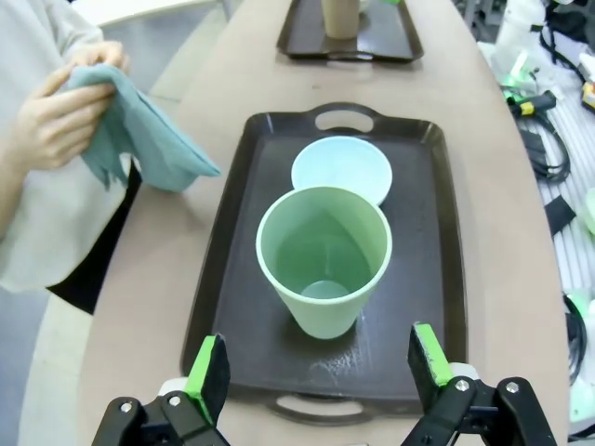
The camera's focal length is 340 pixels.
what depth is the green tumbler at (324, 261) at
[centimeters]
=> 32.5 centimeters.
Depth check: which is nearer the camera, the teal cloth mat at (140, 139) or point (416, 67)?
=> The teal cloth mat at (140, 139).
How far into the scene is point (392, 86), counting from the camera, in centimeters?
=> 54.0 centimeters.
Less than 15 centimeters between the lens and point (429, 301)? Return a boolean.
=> False
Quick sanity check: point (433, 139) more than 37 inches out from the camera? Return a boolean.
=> False
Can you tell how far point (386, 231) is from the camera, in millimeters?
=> 215 millimeters.
